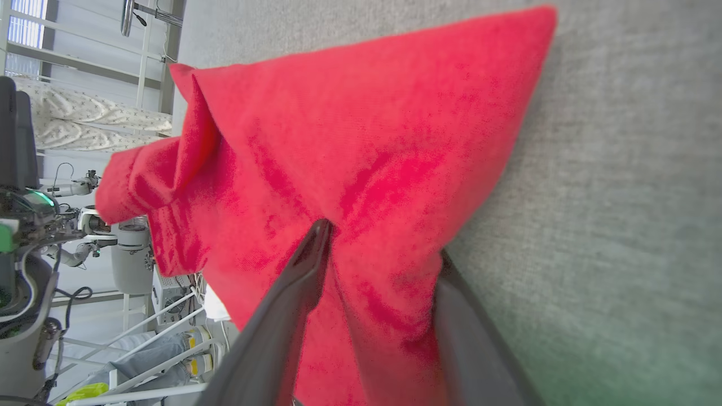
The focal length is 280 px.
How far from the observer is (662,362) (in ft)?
0.163

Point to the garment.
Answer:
[366,140]
